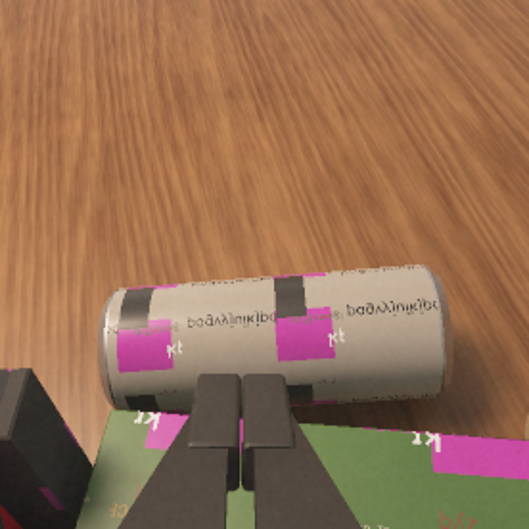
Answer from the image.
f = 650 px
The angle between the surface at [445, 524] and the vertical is 90 degrees.
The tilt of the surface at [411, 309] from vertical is 73 degrees.
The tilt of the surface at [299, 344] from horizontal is 39 degrees.
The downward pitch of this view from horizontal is 48 degrees.
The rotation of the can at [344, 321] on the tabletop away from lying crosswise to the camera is 2 degrees.
